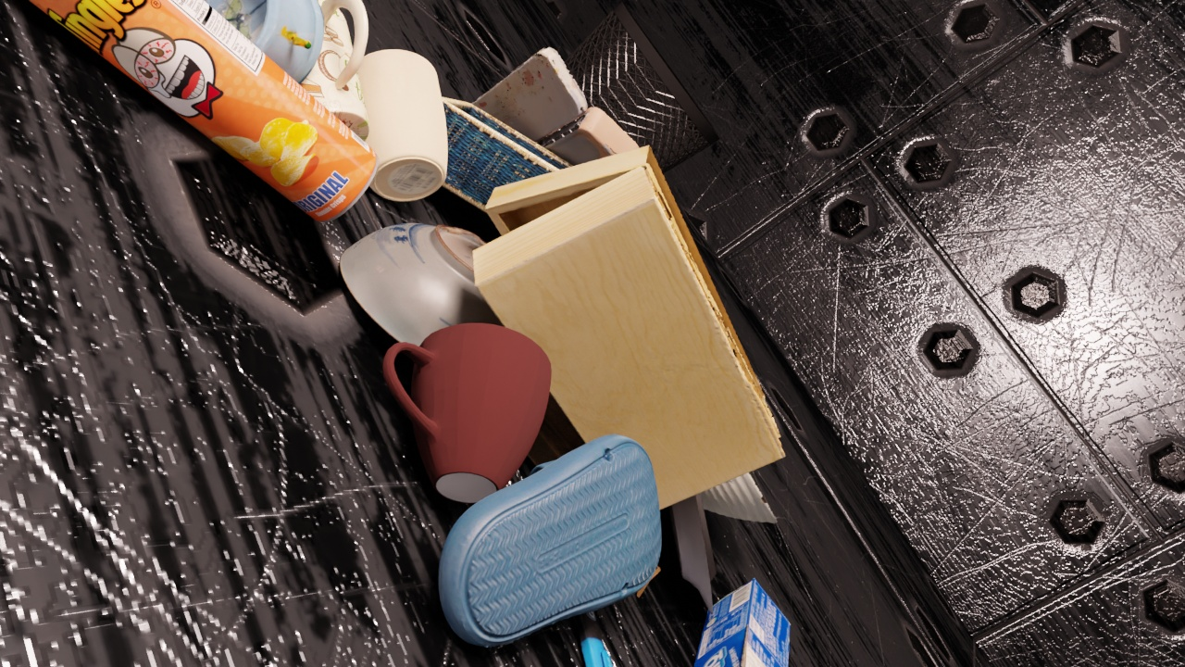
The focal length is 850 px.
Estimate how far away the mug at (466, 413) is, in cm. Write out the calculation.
Edges: (466, 323), (466, 503)
True span ≈ 10.8 cm
Span in the image = 503 - 323 = 180 px
Distance = focal length × true span / span in the image = 850 × 10.8 / 180 = 51.0 cm
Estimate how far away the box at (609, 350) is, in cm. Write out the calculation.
Edges: (545, 173), (692, 495)
True span ≈ 25.4 cm
Span in the image = √((692 - 545)² + (495 - 173)²) = 354 px
Distance = focal length × true span / span in the image = 850 × 25.4 / 354 = 61.0 cm
